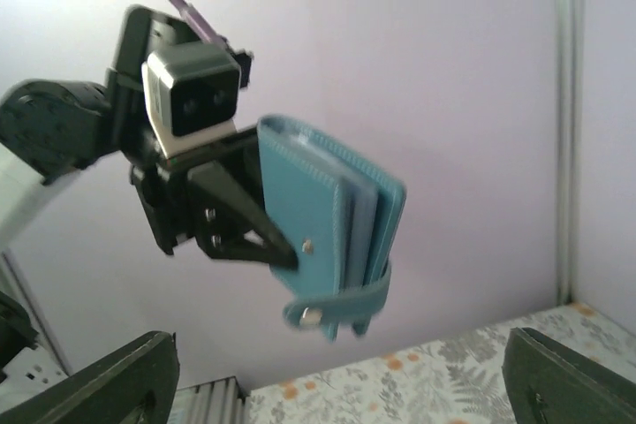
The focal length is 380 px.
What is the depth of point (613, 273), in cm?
69.7
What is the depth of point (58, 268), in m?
0.645
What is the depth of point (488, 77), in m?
0.661
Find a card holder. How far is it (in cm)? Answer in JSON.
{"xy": [333, 198], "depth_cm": 15.2}
